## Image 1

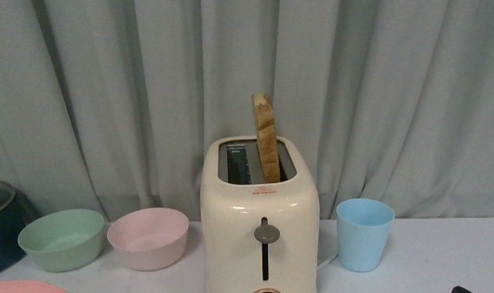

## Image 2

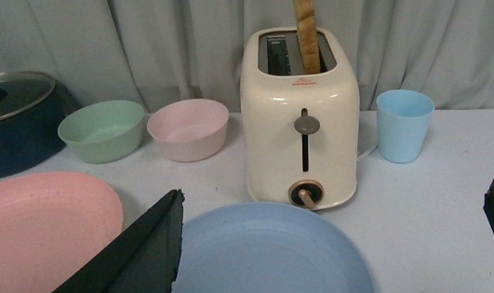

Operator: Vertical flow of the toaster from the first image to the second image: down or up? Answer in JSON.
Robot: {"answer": "up"}
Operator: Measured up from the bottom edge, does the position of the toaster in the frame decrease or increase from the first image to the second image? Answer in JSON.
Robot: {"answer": "increase"}
